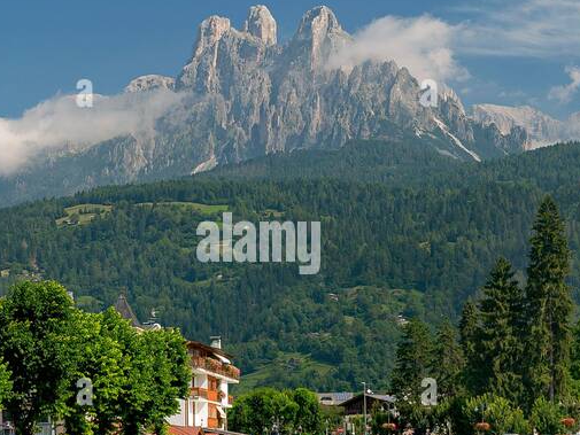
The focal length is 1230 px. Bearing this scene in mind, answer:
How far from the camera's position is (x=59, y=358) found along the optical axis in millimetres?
75489

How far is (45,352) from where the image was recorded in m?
75.4

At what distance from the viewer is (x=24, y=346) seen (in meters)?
75.1

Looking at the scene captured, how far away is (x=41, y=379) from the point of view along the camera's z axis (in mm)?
75810
